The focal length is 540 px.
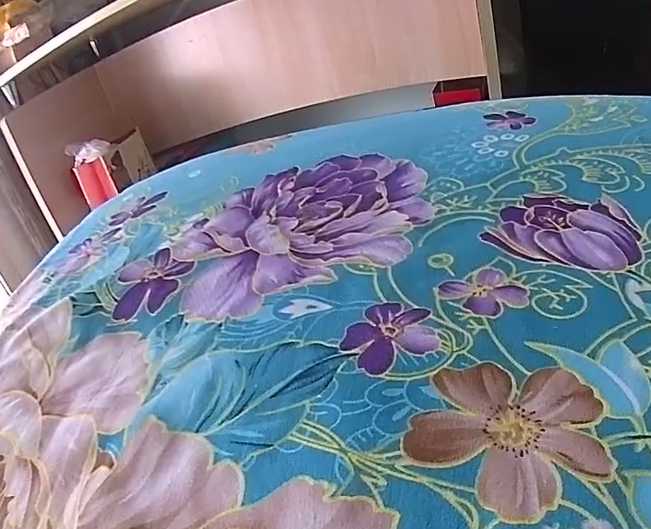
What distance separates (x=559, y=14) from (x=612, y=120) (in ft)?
3.08

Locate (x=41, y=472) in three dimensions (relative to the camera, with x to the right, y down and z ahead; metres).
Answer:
(-0.162, 0.096, 0.248)

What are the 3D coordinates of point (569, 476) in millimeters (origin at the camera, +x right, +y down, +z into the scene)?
(81, 68, 153)

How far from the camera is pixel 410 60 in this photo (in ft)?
4.79

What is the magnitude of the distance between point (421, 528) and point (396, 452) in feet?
0.11

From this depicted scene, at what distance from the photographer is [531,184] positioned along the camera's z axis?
0.34 metres

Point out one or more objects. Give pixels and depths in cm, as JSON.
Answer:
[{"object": "wooden counter", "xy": [303, 29], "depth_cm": 146.8}]

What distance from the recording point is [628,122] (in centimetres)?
38.9

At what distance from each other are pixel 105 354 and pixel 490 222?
25.0cm

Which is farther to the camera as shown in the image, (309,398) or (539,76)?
(539,76)

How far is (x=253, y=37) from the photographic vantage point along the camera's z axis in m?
1.51

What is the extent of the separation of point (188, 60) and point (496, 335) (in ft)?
5.29

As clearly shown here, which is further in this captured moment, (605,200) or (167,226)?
(167,226)

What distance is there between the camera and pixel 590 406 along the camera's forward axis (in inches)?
6.88

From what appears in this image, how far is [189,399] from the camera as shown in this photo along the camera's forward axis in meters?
0.25

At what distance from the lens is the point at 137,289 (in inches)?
14.42

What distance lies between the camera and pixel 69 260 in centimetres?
48.3

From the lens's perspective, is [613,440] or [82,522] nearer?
[613,440]
